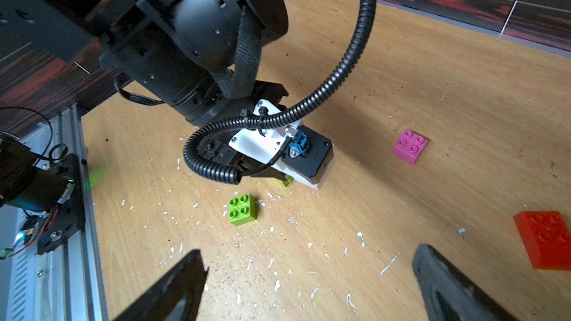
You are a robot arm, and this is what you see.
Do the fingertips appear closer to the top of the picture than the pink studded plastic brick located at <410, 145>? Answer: no
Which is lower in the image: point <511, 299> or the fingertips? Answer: point <511, 299>
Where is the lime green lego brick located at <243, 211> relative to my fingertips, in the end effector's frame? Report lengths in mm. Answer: 85 to the left, then 138 down, then 164 forward
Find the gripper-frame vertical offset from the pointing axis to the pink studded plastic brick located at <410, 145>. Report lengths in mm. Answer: 57 down
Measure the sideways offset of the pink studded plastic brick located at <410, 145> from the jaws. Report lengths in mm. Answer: 139 to the right
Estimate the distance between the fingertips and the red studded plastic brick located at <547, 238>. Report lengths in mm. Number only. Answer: 261
